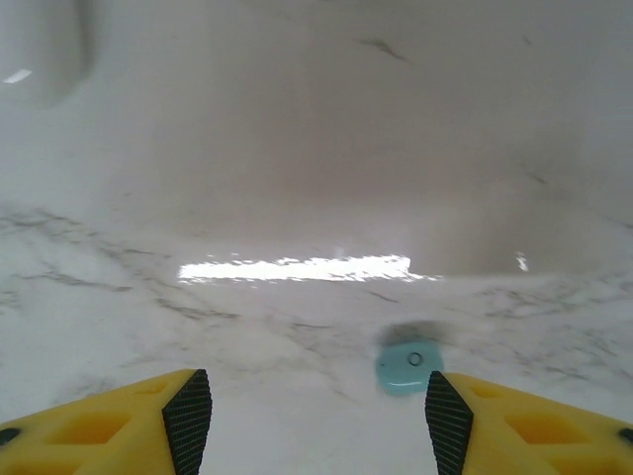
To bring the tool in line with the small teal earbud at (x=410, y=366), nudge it right.
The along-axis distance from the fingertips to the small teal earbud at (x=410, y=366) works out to 2 cm.
